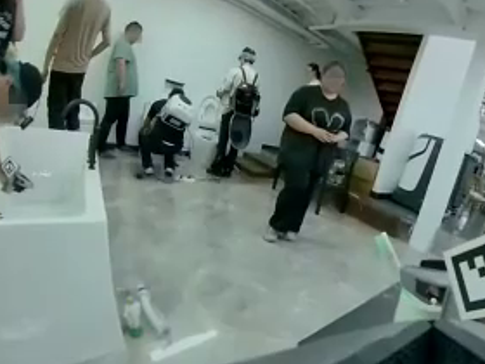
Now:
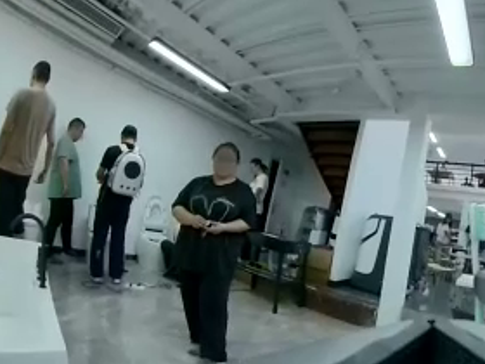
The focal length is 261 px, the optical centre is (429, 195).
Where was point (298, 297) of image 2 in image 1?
[340, 202]
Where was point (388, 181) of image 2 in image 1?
[444, 102]
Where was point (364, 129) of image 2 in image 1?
[426, 45]
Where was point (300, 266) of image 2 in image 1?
[346, 174]
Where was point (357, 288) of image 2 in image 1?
[398, 203]
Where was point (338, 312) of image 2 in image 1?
[376, 222]
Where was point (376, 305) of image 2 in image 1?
[413, 222]
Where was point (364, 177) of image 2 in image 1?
[420, 95]
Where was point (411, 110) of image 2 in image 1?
[480, 28]
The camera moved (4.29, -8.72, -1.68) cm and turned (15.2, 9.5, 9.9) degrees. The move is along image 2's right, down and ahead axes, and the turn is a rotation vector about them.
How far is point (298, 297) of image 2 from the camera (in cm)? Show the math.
Same point in image 1: (340, 202)
Lens distortion: too large to triangulate
Depth ≈ 270.4 cm
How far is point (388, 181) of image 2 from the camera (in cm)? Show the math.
Same point in image 1: (444, 102)
Lens distortion: small
Corrected for the turn = (444, 102) rotated by (-15.2, -9.5, -9.9) degrees = (391, 177)
Disparity in y = 177 − 181 = -4 px, too small to triangulate
Depth ≈ 320.4 cm
